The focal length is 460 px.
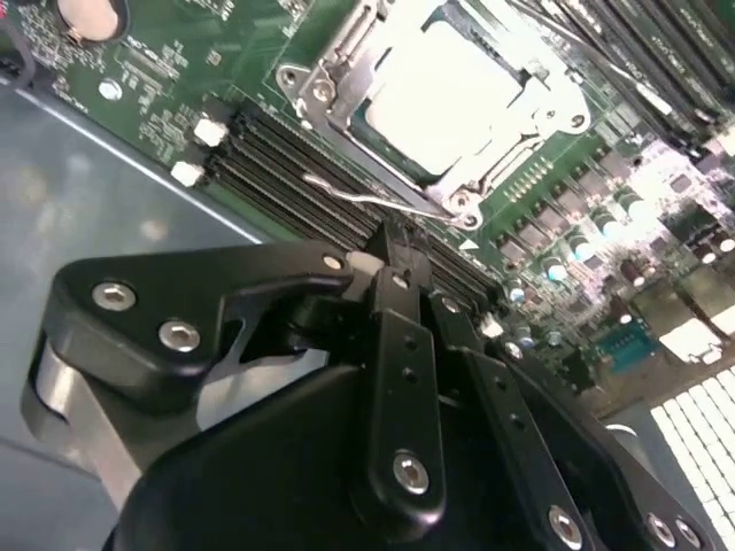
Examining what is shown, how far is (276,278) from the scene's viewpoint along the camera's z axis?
95mm

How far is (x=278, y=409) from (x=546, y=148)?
0.153 m

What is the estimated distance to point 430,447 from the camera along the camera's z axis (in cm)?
6.8

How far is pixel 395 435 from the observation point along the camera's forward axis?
0.221ft

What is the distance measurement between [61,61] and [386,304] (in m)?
0.159

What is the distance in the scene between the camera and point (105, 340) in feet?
0.212

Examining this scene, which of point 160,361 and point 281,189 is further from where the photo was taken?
point 281,189

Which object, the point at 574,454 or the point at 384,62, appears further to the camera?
the point at 384,62

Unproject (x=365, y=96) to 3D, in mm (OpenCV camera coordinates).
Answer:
(0, -63, 163)

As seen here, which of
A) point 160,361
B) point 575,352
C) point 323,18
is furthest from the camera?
point 575,352

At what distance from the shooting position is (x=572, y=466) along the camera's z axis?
0.093m

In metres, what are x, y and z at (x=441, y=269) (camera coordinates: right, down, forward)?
(0.035, -0.002, 0.211)

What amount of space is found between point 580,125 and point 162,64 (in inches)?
6.21

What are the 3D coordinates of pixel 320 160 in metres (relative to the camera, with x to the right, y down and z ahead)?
(-0.018, -0.045, 0.182)

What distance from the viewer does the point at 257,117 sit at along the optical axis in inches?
6.74

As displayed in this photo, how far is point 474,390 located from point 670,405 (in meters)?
0.166

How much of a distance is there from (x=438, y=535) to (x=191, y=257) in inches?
2.51

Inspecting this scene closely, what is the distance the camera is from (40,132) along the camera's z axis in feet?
0.562

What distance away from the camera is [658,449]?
19.6cm

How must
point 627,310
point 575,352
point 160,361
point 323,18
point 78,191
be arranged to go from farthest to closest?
point 575,352 → point 627,310 → point 78,191 → point 323,18 → point 160,361

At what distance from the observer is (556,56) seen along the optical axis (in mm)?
157

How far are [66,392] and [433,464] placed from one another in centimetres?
5.8

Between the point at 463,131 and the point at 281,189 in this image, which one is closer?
the point at 463,131
